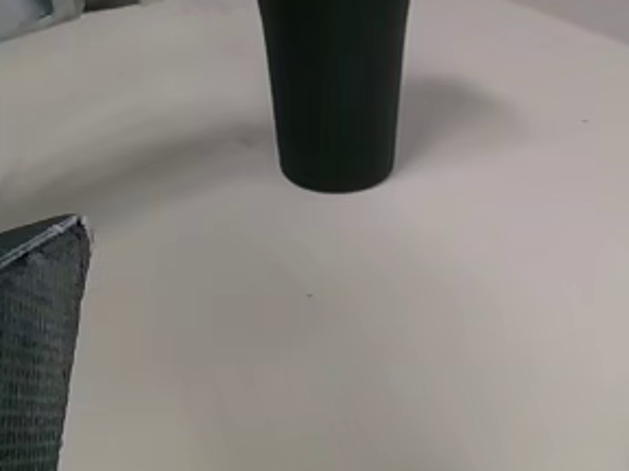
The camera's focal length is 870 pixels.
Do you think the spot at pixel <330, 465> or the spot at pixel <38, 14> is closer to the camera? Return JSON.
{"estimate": "spot at pixel <330, 465>"}
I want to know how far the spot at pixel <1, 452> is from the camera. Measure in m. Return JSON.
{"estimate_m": 0.072}
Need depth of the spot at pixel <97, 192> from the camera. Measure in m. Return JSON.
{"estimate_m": 0.437}
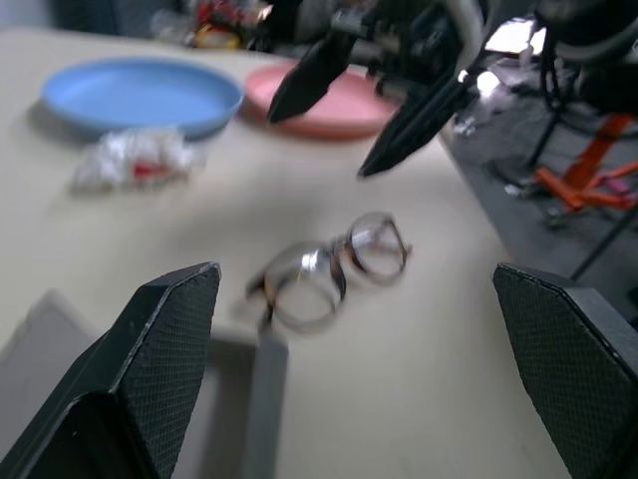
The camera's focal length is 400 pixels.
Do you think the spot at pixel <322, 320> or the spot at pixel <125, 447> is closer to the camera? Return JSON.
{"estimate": "spot at pixel <125, 447>"}
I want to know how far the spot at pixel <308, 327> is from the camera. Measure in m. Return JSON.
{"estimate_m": 0.226}
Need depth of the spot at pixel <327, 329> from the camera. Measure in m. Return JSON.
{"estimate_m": 0.226}
